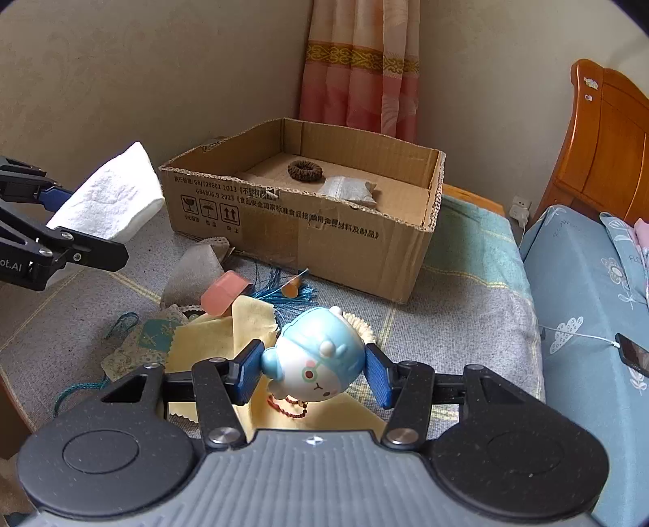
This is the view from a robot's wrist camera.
<question>Depth of pixel [301, 276] from the viewer? Answer in cm. Roughly is fine. Digits only.</question>
<answer>26</answer>
<question>Does pixel [263, 104] or pixel [499, 131] sit farther from the camera?</question>
<answer>pixel [499, 131]</answer>
<question>I want to know how far pixel [168, 228] is from the camera. Answer in cm. Roughly is fine. Digits only.</question>
<answer>30</answer>
<question>From where this photo was taken, how far away is pixel [254, 165]? Answer in cm. Roughly is fine. Digits only.</question>
<answer>40</answer>
<question>Checking: how far is pixel [292, 75] from my camera right now? Answer in cm. Roughly is fine. Digits only.</question>
<answer>71</answer>
<question>i need the depth for pixel [370, 25]
Answer in cm. Roughly is fine. Digits only.</question>
<answer>59</answer>
<question>What's the straight distance from pixel [263, 104] over to pixel [292, 75]? Answer in cm. Roughly is fine. Digits only.</question>
<answer>16</answer>
